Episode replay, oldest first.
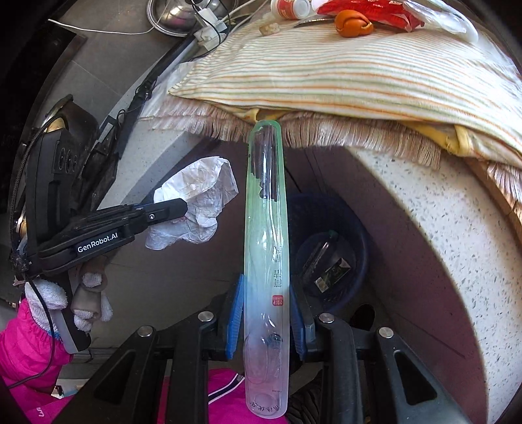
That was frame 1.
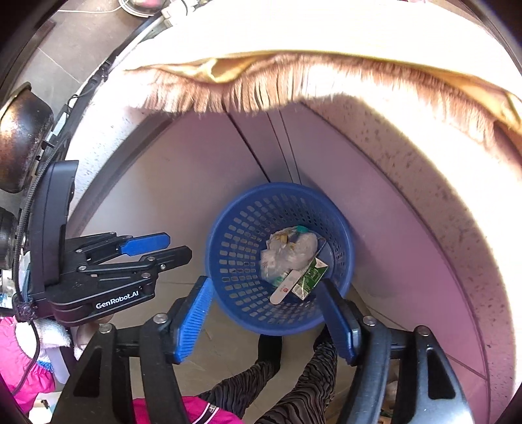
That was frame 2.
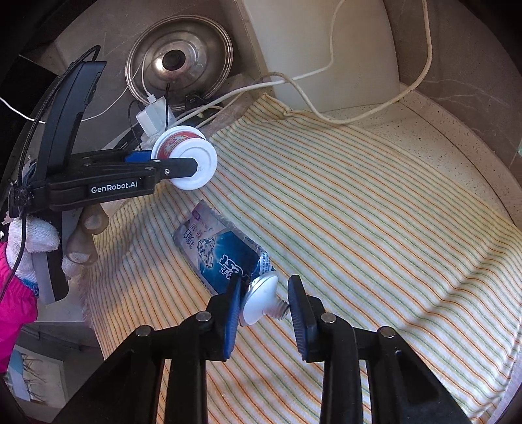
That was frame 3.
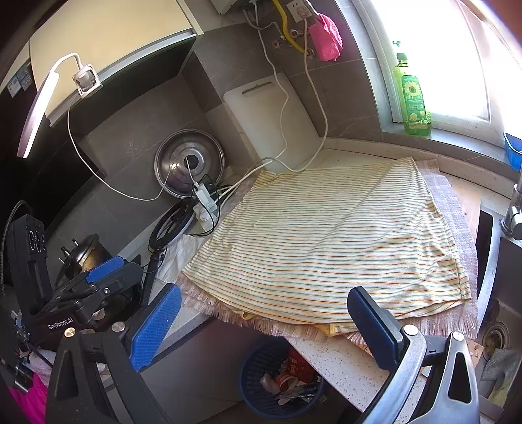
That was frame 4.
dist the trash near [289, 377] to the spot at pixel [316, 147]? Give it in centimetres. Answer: 79.9
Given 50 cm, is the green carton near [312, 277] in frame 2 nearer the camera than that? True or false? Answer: True
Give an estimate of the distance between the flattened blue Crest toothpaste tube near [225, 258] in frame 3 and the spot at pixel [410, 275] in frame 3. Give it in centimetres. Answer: 14.5
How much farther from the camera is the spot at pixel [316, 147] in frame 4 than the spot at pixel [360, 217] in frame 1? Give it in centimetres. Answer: 42.6
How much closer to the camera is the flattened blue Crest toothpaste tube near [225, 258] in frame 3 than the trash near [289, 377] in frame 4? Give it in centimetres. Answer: 35.7
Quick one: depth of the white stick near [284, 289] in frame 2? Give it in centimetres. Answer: 40.8
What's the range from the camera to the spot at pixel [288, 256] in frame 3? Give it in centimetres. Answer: 16.6
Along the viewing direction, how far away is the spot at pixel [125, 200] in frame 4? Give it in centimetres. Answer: 66.8
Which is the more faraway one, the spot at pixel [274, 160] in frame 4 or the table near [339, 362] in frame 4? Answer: spot at pixel [274, 160] in frame 4
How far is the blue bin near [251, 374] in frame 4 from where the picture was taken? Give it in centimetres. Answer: 47.0
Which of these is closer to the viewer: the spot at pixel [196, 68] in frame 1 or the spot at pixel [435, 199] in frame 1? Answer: spot at pixel [435, 199] in frame 1
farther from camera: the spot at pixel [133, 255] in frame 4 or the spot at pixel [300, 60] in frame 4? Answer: spot at pixel [133, 255] in frame 4
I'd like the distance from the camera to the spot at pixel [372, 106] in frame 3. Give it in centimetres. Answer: 28.6
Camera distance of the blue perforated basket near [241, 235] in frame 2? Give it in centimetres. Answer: 39.4
